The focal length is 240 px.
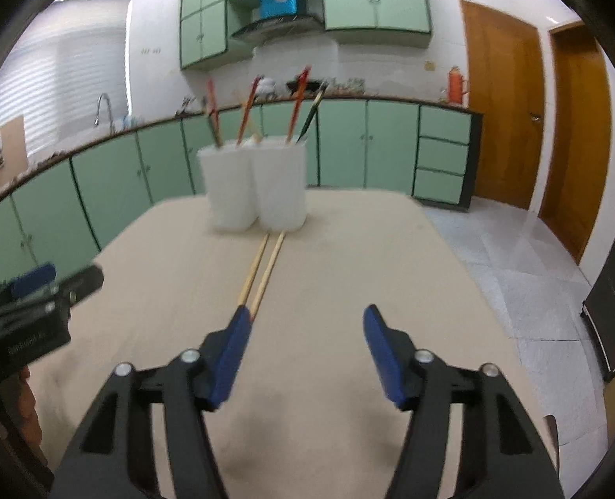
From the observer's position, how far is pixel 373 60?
5.289 feet

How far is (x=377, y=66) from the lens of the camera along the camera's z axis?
1.632 meters

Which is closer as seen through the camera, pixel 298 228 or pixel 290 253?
pixel 290 253

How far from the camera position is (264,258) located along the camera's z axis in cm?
29.1

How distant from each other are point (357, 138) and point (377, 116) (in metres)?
0.234

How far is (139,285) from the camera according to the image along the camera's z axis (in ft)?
0.825

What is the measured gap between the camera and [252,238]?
333mm

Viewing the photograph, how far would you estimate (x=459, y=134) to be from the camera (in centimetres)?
128.8

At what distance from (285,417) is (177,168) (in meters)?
1.923

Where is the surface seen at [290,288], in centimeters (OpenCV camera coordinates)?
(-1.7, 4.0, 24.5)

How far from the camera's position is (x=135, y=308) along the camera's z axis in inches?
8.54

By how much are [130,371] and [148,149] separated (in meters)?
1.761

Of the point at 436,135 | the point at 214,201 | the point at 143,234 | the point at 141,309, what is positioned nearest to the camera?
the point at 141,309

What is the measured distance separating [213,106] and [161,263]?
257 millimetres

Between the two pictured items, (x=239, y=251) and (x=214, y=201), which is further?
(x=214, y=201)

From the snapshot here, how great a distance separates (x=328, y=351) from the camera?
179mm

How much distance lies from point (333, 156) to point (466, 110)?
108.3 cm

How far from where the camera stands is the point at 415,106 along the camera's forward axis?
1.314 m

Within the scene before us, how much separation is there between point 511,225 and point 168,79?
344.4 centimetres

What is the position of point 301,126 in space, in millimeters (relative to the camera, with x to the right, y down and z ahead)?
(-49, -953, 1695)

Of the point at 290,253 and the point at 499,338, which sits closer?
the point at 499,338

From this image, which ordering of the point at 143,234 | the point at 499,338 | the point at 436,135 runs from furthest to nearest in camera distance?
the point at 436,135, the point at 143,234, the point at 499,338

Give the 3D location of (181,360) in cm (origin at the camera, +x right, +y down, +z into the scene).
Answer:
(-4.3, 3.8, 6.7)
